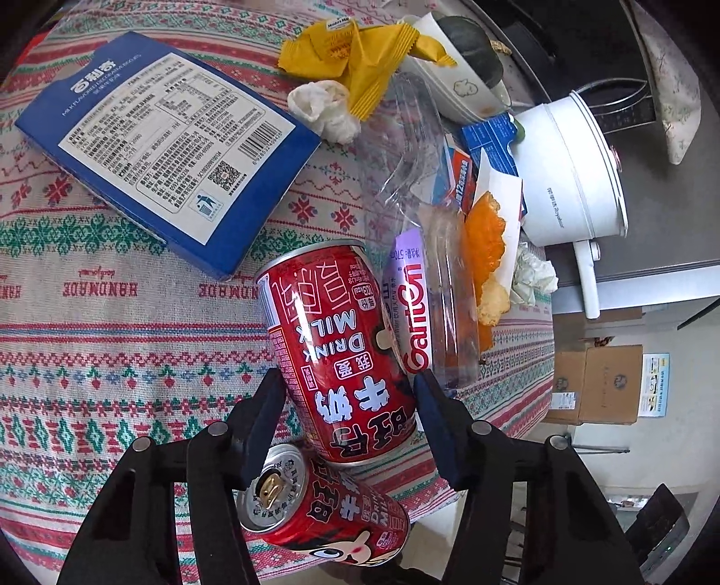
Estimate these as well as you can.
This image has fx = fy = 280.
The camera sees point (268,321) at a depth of 105 millimeters.
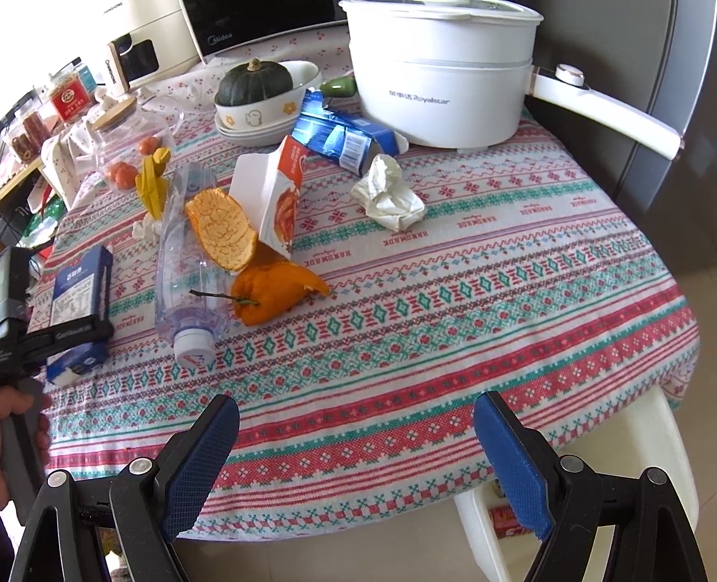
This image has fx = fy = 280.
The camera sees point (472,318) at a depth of 232 millimeters.
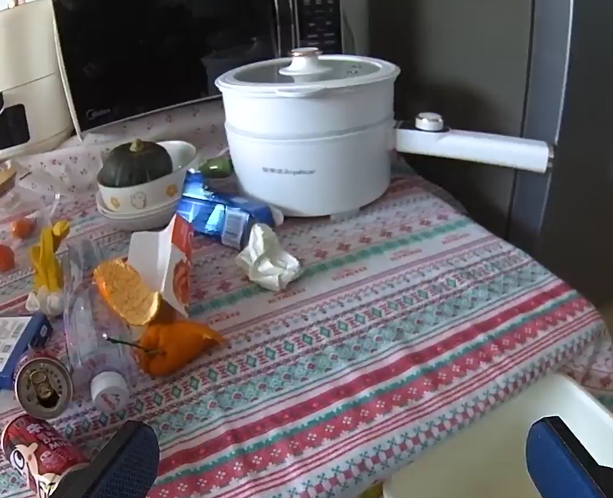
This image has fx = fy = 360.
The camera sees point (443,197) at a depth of 728 millimeters.
